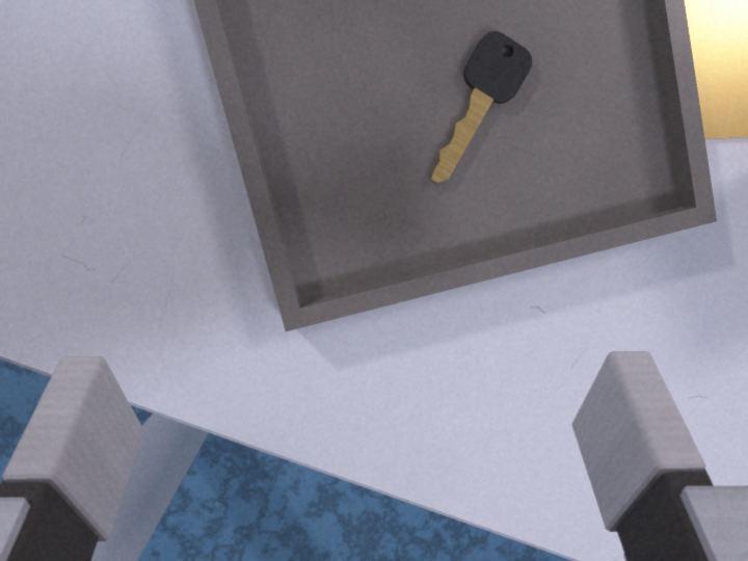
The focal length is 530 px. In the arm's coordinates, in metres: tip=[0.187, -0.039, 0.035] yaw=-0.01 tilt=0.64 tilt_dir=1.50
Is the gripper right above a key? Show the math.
Key: at (487, 88)
Going straight down, the gripper lands at: (348, 317)
Offset right in the image: about 0.044 m
Offset up in the image: about 0.075 m
Image right, in the arm's axes = (cos(yaw), sin(yaw)) = (cos(-0.01), sin(-0.01)) = (1.000, -0.010)
Image up, in the arm's axes = (-sin(yaw), cos(yaw)) = (0.010, 1.000)
Move = offset right * image right + offset up * image up = 0.044 * (1.000, -0.010) + 0.075 * (0.010, 1.000) = (0.045, 0.075) m
Goal = tip + move = (0.187, -0.039) + (0.045, 0.075) = (0.232, 0.036) m
Length of the move = sqrt(0.045^2 + 0.075^2) = 0.087 m
Lined up (within 0.02 m)? 0.087 >= 0.02, so no
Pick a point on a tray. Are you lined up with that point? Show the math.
Tray: at (397, 98)
Going straight down, the gripper lands at: (348, 317)
Offset right in the image: about 0.016 m
Offset up in the image: about 0.072 m
Image right, in the arm's axes = (cos(yaw), sin(yaw)) = (cos(-0.01), sin(-0.01)) = (1.000, -0.010)
Image up, in the arm's axes = (-sin(yaw), cos(yaw)) = (0.010, 1.000)
Move = offset right * image right + offset up * image up = 0.016 * (1.000, -0.010) + 0.072 * (0.010, 1.000) = (0.017, 0.072) m
Goal = tip + move = (0.187, -0.039) + (0.017, 0.072) = (0.204, 0.033) m
Length of the move = sqrt(0.017^2 + 0.072^2) = 0.074 m
Lined up (within 0.02 m)? 0.074 >= 0.02, so no
